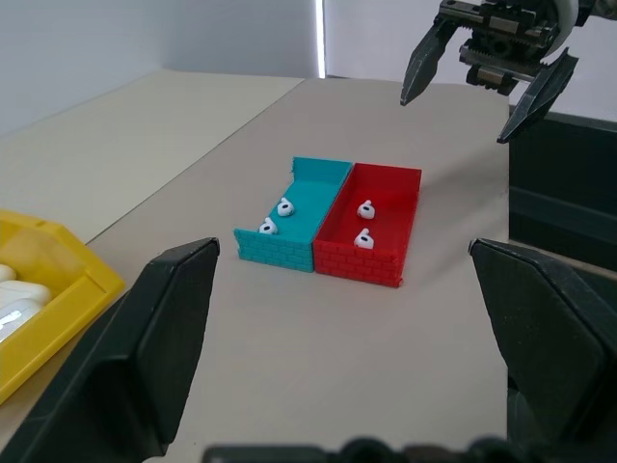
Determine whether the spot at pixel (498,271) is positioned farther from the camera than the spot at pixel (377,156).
no

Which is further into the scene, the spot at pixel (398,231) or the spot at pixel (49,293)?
the spot at pixel (398,231)

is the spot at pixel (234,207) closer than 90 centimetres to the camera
yes

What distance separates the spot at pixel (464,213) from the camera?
roughly 35.6 centimetres

